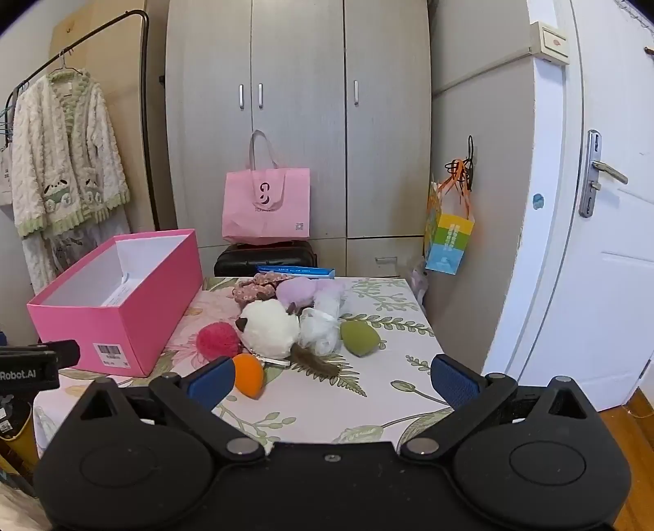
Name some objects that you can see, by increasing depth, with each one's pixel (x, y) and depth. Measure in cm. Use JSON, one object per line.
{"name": "pink cardboard box", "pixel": [119, 344], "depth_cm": 29.9}
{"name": "white plush toy", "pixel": [267, 330], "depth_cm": 35.3}
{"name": "red plush ball", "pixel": [214, 340], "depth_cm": 35.6}
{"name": "green plush toy", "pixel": [359, 338], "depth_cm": 37.9}
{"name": "colorful paper bag", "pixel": [450, 223], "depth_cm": 79.0}
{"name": "pink tote bag", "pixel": [269, 206], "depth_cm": 101.9}
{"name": "black case", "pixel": [238, 259], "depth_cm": 102.2}

